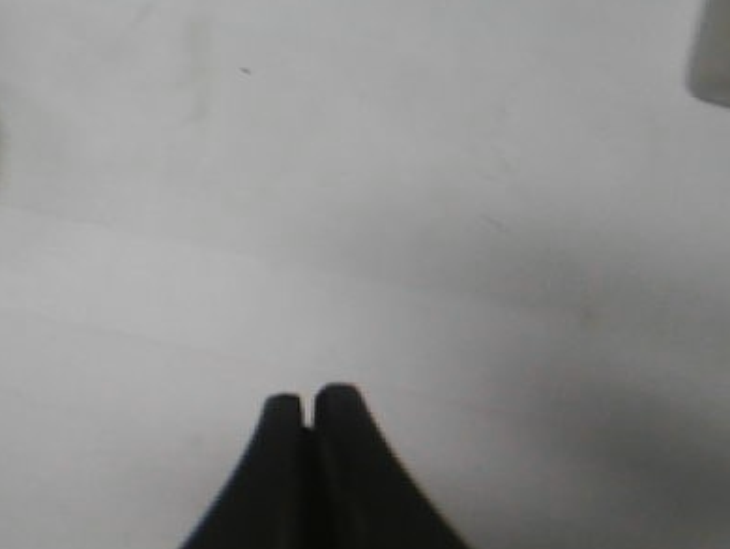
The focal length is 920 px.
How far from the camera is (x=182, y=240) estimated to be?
0.271 meters

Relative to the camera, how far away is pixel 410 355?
0.898 feet

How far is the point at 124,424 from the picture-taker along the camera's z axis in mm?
272

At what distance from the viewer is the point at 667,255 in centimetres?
27.4

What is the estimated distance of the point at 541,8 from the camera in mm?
272

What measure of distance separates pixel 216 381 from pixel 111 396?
0.031 m

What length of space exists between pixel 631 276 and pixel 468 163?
0.187 feet

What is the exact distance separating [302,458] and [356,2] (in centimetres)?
20.1

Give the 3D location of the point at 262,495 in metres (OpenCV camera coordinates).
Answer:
(-0.010, 0.021, 0.088)

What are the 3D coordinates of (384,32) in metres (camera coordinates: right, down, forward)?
(0.006, -0.072, 0.271)

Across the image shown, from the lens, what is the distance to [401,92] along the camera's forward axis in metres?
0.272

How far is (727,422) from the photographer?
10.86 inches

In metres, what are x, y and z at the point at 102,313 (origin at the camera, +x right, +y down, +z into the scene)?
(-0.078, 0.012, 0.271)

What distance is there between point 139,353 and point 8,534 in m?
0.065

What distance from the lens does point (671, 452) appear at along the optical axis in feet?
0.905

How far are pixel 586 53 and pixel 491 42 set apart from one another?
28 millimetres

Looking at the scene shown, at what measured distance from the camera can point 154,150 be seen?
0.270m

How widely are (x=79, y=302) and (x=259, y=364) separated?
57 millimetres
